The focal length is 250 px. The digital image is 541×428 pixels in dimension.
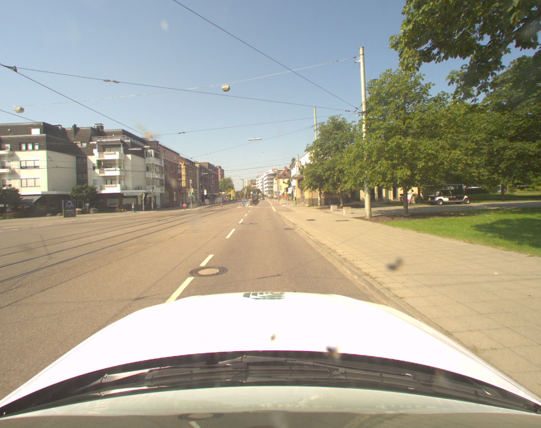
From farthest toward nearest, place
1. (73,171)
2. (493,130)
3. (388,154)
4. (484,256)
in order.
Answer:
(73,171), (493,130), (388,154), (484,256)

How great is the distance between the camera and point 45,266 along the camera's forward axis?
6.65m

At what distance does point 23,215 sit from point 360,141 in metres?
44.9

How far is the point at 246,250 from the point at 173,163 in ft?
208

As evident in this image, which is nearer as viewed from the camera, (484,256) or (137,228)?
(484,256)

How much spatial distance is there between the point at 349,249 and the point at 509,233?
476 cm

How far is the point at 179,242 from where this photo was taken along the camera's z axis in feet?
31.9

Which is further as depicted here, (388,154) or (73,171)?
(73,171)

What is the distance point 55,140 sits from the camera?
38.8 metres

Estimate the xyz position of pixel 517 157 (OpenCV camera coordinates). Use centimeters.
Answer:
(1471, -337, 1558)

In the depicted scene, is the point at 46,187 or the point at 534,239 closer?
the point at 534,239

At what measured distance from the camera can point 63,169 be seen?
4060 centimetres

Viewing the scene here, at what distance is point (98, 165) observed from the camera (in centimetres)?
4251

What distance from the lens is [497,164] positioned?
17252mm

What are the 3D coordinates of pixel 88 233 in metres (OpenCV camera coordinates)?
(-10.37, 1.05, 14.19)

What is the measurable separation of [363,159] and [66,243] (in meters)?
14.8

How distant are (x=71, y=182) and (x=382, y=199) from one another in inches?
1970

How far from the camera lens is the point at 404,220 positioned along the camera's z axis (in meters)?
12.4

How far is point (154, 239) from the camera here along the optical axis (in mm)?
10720

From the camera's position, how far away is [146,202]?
49.0m

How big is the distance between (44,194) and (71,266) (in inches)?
1673

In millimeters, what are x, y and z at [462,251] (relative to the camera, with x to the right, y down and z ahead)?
(4257, 814, 5915)

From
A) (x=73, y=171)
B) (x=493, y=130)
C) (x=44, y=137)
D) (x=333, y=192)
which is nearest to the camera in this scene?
(x=493, y=130)
